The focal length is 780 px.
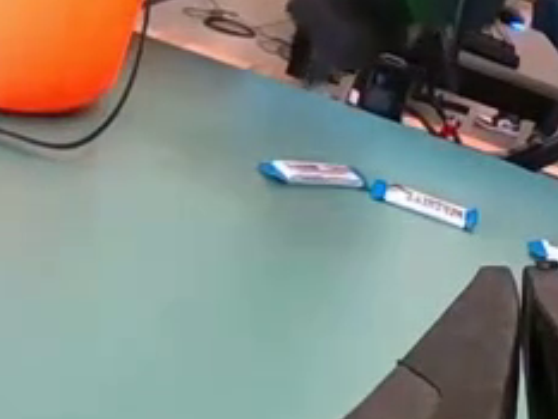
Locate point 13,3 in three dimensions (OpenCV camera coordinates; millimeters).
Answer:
(-171, -138, 555)

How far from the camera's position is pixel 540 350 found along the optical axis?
0.09m

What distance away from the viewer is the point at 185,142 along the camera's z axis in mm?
660

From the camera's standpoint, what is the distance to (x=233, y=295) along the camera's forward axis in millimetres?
477

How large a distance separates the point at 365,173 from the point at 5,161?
295 mm

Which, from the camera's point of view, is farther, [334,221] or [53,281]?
[334,221]

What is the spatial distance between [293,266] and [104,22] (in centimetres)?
23.2

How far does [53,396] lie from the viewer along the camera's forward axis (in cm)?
37.0

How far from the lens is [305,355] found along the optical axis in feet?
1.44

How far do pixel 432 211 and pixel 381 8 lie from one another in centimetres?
20.6

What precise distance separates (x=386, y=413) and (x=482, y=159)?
0.80 m

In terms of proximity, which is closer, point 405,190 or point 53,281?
point 53,281

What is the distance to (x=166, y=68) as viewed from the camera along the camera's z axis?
81.4cm

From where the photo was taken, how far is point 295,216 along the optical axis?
590mm

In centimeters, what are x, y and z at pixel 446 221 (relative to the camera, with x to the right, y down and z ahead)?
(14.5, 1.1, 65.6)

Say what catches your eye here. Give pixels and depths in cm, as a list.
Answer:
- table [276,300]: 48.3 cm

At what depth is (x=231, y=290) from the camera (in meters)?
0.48
